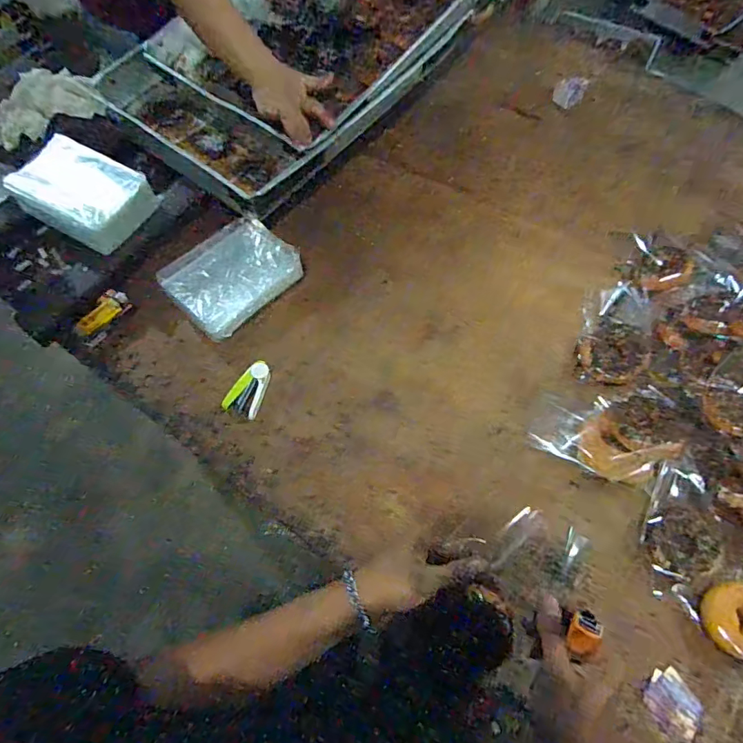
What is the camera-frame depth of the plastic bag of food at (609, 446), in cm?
68.0
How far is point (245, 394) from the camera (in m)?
0.706
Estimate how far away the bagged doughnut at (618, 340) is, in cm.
77.3
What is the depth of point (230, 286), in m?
0.745
